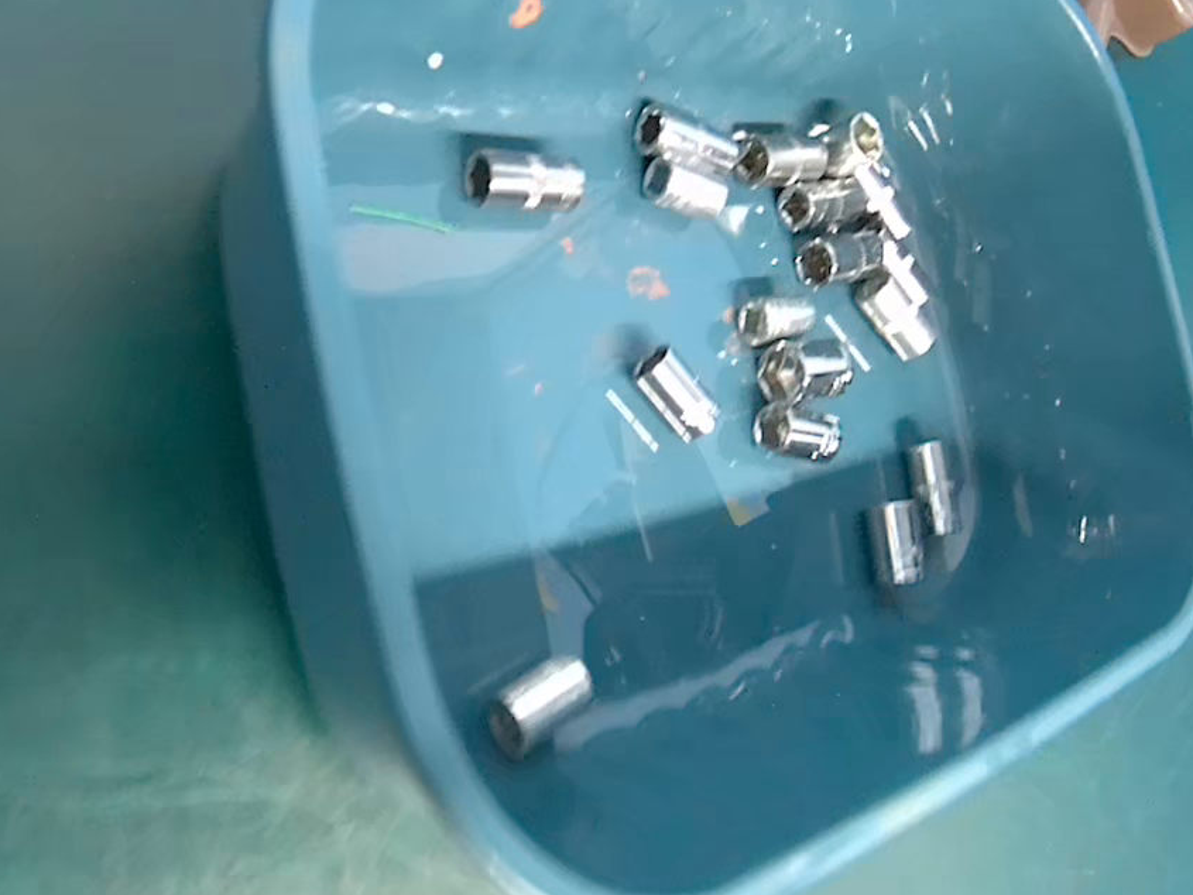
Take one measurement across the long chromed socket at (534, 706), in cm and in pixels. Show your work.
True size ≈ 2.5 cm
Endpoints: (494, 740), (584, 665)
Size in pixels = √((584 - 494)² + (740 - 665)²) = 117 px
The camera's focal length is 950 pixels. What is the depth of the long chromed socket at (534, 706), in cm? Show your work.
Depth = focal length · true size / size in pixels = 950 · 2.5 / 117 = 20.3 cm
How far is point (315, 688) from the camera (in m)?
0.168
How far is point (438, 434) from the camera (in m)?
0.196
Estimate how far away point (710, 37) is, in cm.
22.5
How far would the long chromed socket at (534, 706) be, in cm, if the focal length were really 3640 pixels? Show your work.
Depth = focal length · true size / size in pixels = 3640 · 2.5 / 117 = 77.8 cm
